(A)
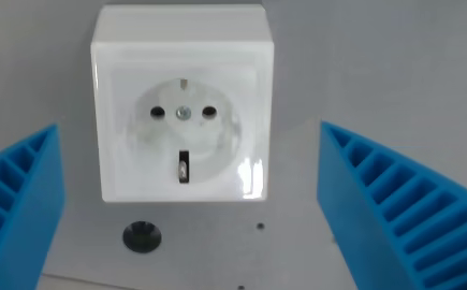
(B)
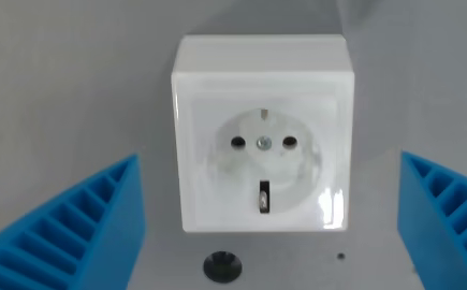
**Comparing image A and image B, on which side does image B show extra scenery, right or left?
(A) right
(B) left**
B

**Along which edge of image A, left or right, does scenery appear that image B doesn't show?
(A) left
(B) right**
B

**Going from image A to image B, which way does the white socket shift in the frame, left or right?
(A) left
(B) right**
B

